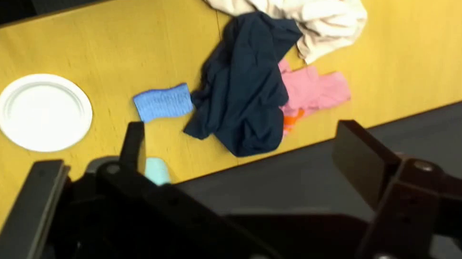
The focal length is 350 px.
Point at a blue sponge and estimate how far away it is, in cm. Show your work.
Pixel: (158, 103)
Edges: (137, 108), (190, 98)
Size in pixels = sqrt((190 - 137)^2 + (108 - 98)^2) = 54 px
Real size ≈ 10.5 cm
Distance = focal length * real size / size in pixels = 350 * 10.5 / 54 = 68.1 cm
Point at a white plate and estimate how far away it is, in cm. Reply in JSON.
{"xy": [42, 108], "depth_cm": 67.0}
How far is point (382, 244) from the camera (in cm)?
8.2
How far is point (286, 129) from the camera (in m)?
0.74
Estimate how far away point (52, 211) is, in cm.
9.4
